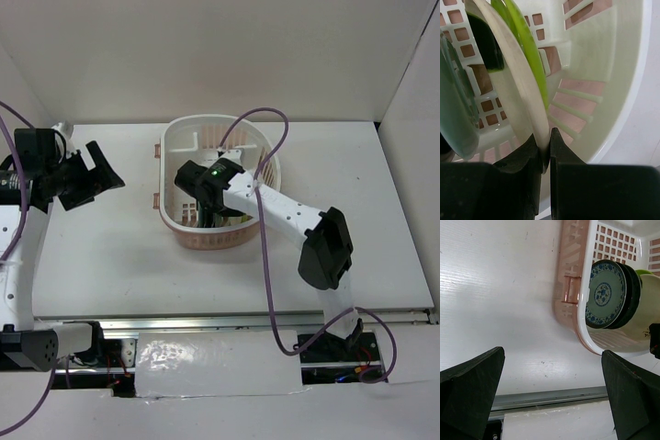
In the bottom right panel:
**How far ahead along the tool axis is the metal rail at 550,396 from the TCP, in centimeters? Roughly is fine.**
10 cm from the fingertips.

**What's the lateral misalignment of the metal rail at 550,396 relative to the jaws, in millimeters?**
It's 19 mm left.

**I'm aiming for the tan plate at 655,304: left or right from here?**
Right, that's it.

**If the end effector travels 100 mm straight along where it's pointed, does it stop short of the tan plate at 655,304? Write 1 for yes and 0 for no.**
1

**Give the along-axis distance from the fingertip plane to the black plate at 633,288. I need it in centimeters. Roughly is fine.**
Still 21 cm.

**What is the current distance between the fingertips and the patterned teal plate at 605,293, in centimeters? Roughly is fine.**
About 28 cm straight-line.

